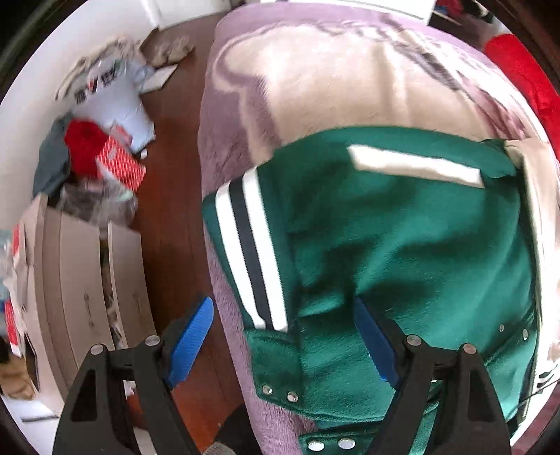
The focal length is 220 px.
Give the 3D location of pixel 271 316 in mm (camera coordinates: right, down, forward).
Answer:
(-7, 56, 145)

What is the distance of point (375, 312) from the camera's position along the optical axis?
92 mm

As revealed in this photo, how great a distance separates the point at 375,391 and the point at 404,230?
0.343ft

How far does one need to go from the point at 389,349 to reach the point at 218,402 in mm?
762

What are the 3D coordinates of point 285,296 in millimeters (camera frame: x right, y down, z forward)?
(2, 40, 141)

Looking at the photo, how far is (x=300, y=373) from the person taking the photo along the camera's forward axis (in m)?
0.13

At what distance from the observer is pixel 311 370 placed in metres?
0.12

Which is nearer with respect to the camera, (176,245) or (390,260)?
(390,260)

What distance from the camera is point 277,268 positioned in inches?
5.49

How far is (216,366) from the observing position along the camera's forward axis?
57.9 centimetres

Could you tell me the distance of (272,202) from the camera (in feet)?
0.45

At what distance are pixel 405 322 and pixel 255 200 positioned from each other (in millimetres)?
121

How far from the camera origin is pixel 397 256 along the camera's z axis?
120 mm

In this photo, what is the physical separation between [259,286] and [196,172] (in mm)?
672

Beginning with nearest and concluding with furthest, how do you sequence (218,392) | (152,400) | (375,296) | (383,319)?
(152,400) → (383,319) → (375,296) → (218,392)

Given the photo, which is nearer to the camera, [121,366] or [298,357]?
[121,366]

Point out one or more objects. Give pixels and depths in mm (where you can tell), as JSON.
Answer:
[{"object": "red garment", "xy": [525, 77]}, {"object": "striped band", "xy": [248, 252]}, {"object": "green fleece jacket", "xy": [403, 245], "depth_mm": 120}, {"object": "wooden floor", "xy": [174, 175]}]

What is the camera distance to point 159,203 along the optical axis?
67.4 centimetres
